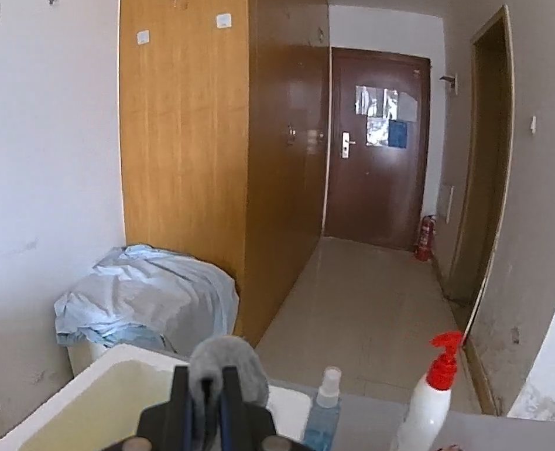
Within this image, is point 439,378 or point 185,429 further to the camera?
point 439,378

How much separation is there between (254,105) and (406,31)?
2.86 m

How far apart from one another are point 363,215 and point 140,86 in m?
2.86

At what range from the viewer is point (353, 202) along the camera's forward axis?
3.76 meters

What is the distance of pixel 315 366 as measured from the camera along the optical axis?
170.1cm

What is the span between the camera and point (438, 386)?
0.924 ft

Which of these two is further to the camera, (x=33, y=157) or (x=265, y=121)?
(x=265, y=121)

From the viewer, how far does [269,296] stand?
1.96 metres

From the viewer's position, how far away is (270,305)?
6.535 ft

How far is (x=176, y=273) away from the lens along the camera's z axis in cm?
135.0

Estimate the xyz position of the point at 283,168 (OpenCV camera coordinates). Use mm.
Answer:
(35, -302, 1895)

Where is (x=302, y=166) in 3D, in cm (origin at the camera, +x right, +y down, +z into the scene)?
(18.0, -40.0, 242.6)

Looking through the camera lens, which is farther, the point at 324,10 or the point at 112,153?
the point at 324,10

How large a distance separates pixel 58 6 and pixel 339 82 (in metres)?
2.98

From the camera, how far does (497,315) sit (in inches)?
62.00

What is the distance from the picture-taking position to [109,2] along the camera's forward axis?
47.84 inches

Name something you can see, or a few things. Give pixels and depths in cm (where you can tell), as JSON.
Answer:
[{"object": "small blue spray bottle", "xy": [325, 420], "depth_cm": 33.7}, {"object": "red pump", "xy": [427, 417], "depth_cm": 27.5}, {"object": "sock", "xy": [252, 379]}]

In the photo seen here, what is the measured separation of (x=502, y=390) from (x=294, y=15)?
220.3cm
